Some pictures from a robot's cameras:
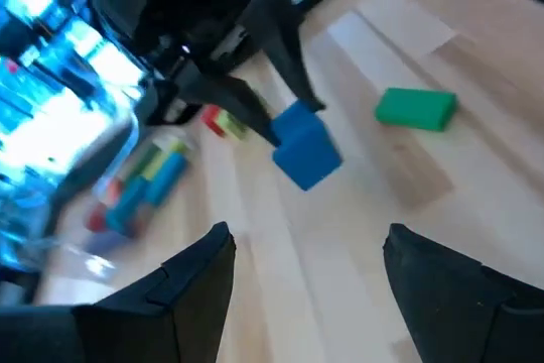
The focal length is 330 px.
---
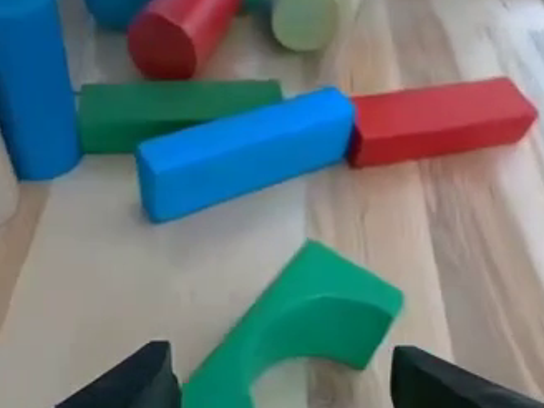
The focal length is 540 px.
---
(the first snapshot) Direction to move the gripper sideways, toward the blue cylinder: left.
